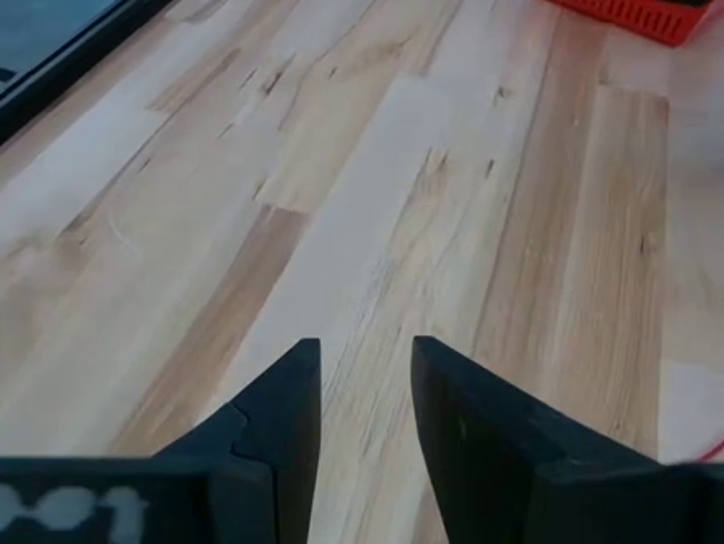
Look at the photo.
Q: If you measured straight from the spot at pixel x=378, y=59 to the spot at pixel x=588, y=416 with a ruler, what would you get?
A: Roughly 28.3 cm.
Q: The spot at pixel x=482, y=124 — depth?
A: Roughly 33.9 cm from the viewpoint.
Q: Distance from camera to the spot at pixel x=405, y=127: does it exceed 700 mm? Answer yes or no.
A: No
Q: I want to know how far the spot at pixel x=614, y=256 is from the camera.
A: Depth: 27.2 cm.
